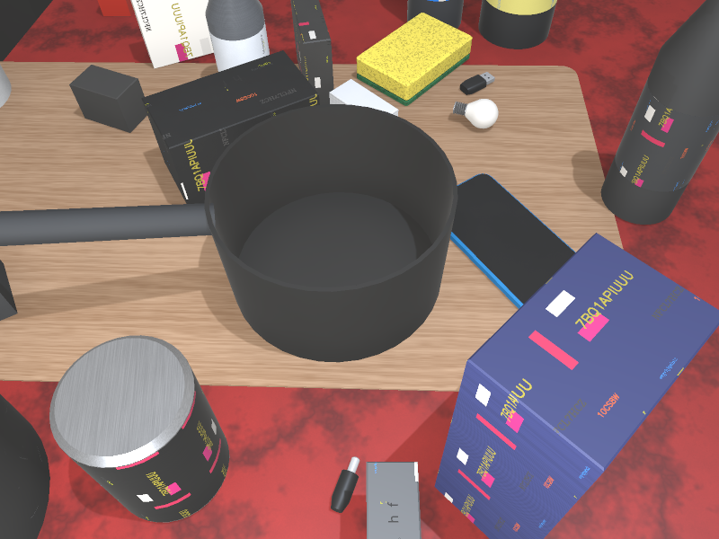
How much farther than the surface at (430, 280) is the sponge located at (413, 58) from the camera?
19.3 cm
Judging from the image, how far is the plug located at (345, 487) from the block located at (110, 98)?
40.2 cm
Along the viewing direction, how far away is the block located at (110, 98)?
57.4 cm
Quick one: depth of the box located at (313, 47)?
56.5 cm
Find which of the plug located at (345, 487) and the surface at (523, 534) lies farther from the camera.
The plug located at (345, 487)
How far off is the surface at (653, 399) from whoever took this picture?
25.4 cm
